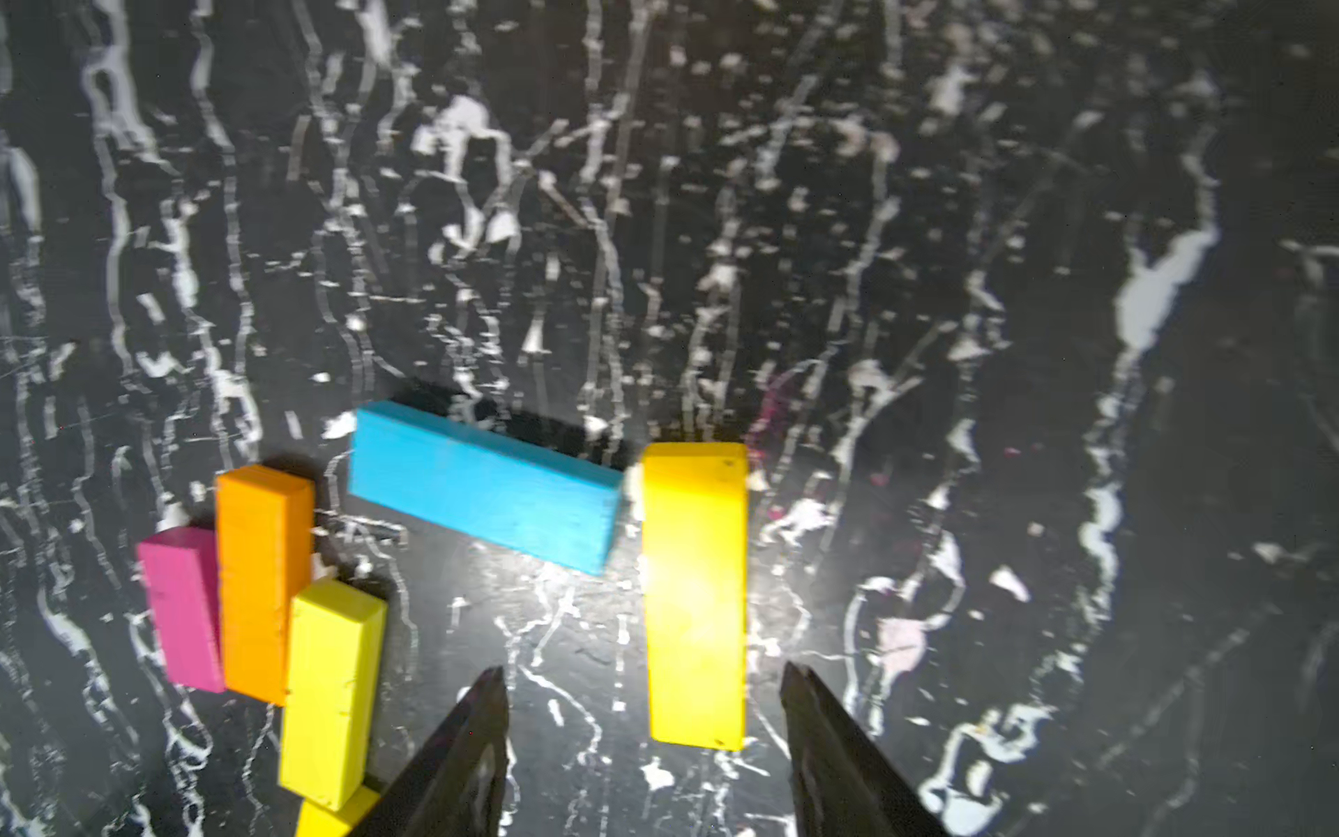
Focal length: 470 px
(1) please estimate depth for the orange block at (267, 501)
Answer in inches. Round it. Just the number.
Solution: 7
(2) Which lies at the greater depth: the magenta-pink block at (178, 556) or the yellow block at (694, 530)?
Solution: magenta-pink block
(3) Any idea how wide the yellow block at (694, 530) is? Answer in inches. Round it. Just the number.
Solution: 1
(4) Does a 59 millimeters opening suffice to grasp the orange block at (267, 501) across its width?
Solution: Yes
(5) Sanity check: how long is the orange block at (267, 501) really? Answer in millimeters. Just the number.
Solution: 90
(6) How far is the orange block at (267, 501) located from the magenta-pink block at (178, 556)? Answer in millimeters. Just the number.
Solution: 53
